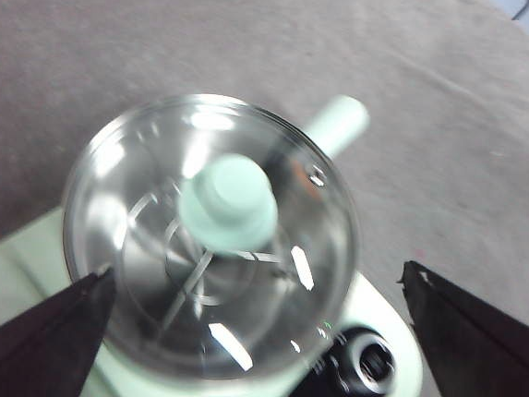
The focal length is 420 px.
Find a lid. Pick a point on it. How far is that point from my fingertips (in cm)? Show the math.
Where the fingertips would meet: pixel (263, 276), depth ≈ 12.3 cm
Lid: pixel (219, 214), depth ≈ 19.2 cm
Ahead = object depth - fingertip depth = 19.2 - 12.3 = 6.9 cm
Right of the fingertips ≈ -2.0 cm
Down from the fingertips ≈ -1.2 cm
Straight-line distance = sqrt(ahead^2 + right^2 + down^2) = sqrt(6.9^2 + (-2.0)^2 + (-1.2)^2) = 7.3 cm
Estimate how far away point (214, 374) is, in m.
0.191
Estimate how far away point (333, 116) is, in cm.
31.4
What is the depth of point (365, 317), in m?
0.310
